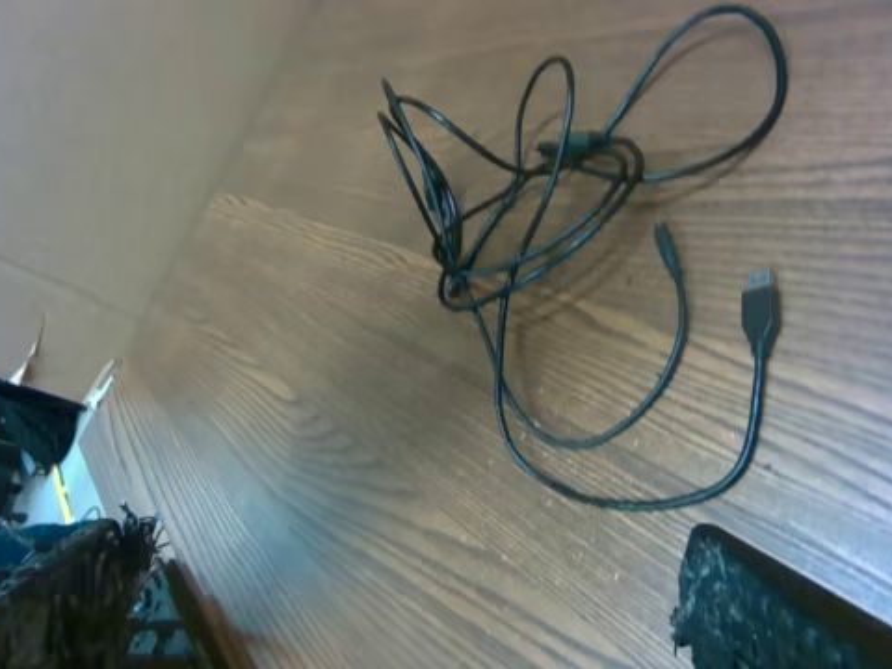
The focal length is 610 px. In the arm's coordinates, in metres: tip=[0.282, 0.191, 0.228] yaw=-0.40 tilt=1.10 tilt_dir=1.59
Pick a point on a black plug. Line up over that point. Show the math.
Black plug: at (762, 300)
Spot straight below the gripper: (770, 634)
Gap right in the picture ≈ 0.037 m
Gap up in the picture ≈ 0.154 m
Picture right, in the arm's axes = (cos(yaw), sin(yaw)) = (cos(-0.40), sin(-0.40)) = (0.921, -0.389)
Picture up, in the arm's axes = (-sin(yaw), cos(yaw)) = (0.389, 0.921)
Move = gap right × picture right + gap up × picture up = 0.037 × (0.921, -0.389) + 0.154 × (0.389, 0.921) = (0.094, 0.127) m
New position = tip + move = (0.282, 0.191) + (0.094, 0.127) = (0.376, 0.318) m
Length of the move = √(0.094² + 0.127²) = 0.158 m
Lined up to begin with (within 0.02 m)? 0.158 ≥ 0.02, so no
